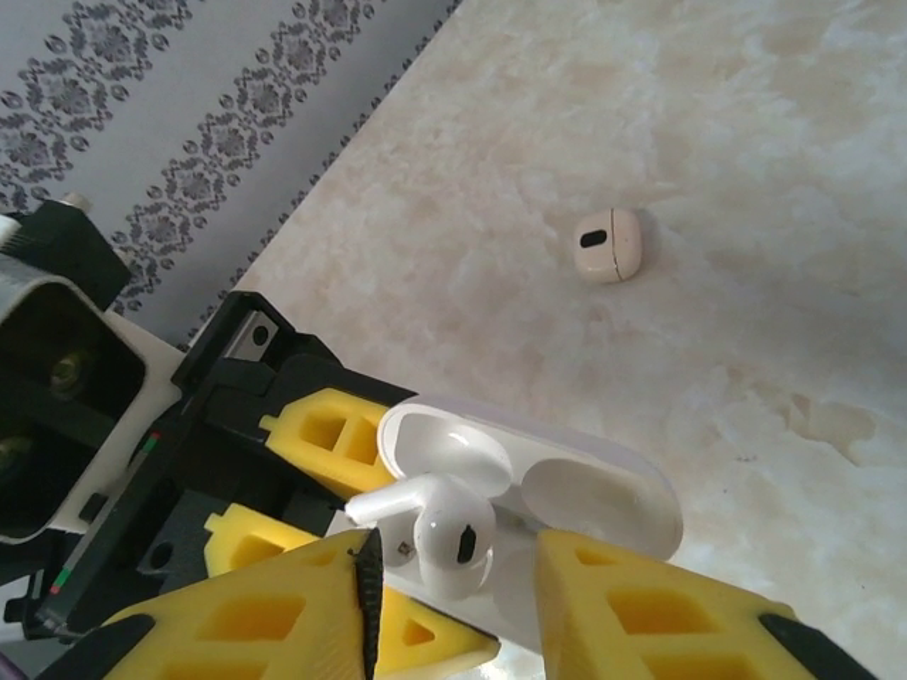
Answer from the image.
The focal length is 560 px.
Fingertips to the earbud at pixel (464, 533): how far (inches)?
0.2 inches
